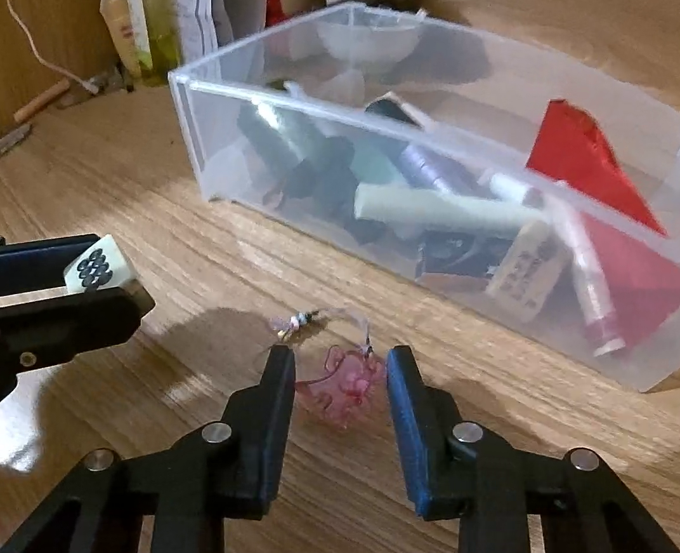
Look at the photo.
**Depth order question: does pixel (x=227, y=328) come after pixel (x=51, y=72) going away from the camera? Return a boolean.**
false

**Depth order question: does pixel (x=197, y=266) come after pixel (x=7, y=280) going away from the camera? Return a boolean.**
true

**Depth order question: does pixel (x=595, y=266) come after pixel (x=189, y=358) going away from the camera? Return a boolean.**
false

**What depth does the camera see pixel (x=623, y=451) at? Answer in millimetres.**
118

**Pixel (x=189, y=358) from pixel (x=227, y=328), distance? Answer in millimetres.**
21

